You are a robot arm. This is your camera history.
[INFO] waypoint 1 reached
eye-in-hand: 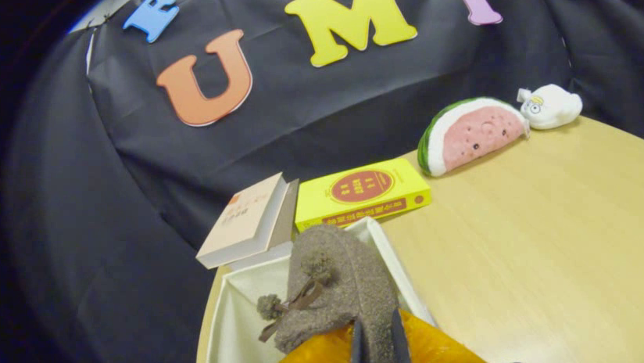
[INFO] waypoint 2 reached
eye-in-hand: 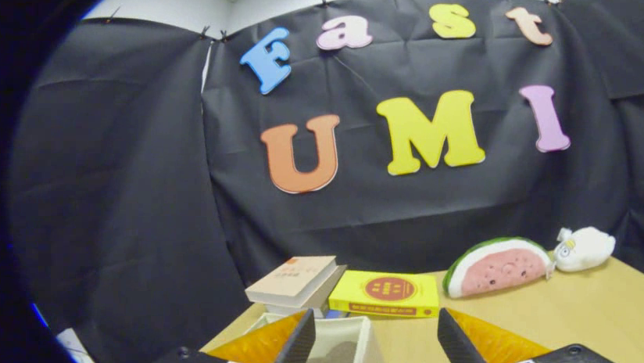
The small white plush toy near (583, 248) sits 359 millimetres from the camera.
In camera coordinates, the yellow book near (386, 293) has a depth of 543 millimetres.
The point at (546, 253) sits 431 millimetres from the camera.
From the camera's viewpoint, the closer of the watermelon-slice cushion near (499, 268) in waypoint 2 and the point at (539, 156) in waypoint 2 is the watermelon-slice cushion near (499, 268) in waypoint 2.
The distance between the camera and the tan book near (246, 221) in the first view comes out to 476 millimetres.
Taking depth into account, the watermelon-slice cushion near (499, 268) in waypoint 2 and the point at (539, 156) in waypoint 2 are 541 millimetres apart.
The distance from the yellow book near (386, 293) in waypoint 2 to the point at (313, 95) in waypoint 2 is 835 millimetres.
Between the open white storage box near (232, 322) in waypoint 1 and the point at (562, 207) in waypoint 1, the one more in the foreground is the open white storage box near (232, 322) in waypoint 1.
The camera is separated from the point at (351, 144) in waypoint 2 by 909 millimetres.
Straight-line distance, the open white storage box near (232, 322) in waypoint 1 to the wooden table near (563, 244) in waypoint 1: 474 millimetres.
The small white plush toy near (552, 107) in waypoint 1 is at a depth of 422 millimetres.
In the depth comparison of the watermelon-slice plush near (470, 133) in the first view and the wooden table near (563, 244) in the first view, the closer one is the wooden table.
